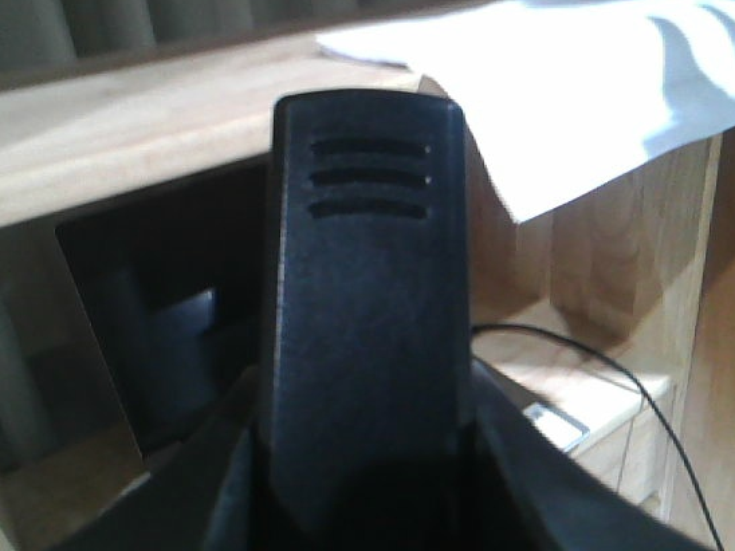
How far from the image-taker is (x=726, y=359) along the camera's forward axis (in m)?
0.612

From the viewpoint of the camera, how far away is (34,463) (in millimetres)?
597

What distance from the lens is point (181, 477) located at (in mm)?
83

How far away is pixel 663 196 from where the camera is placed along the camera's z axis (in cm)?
57.2

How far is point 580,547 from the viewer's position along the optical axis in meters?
0.069

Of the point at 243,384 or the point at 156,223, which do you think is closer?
the point at 243,384

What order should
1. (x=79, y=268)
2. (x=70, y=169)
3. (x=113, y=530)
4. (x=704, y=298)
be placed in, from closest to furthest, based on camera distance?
(x=113, y=530), (x=70, y=169), (x=79, y=268), (x=704, y=298)

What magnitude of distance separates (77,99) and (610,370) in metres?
0.509

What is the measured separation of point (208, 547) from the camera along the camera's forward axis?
2.86 inches

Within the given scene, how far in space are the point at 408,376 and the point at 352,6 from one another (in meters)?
0.685

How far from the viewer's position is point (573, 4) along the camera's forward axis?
48.1 centimetres

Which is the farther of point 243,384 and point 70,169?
point 70,169

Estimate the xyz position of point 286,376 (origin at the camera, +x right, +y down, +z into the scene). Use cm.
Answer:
(-1.2, 1.5, 9.7)

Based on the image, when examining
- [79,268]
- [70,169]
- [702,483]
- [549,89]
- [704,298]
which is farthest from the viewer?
[702,483]

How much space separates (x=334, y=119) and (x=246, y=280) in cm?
50.6

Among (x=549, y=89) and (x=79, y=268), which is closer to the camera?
(x=549, y=89)

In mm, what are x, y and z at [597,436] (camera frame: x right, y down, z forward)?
(193, 135, 567)

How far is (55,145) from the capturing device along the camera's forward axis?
0.908 feet

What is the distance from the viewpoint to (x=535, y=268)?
0.743 metres

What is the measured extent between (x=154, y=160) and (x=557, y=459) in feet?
0.734

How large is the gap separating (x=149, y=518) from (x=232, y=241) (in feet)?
1.719

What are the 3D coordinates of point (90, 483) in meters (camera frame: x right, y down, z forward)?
(-0.232, 0.174, 0.562)
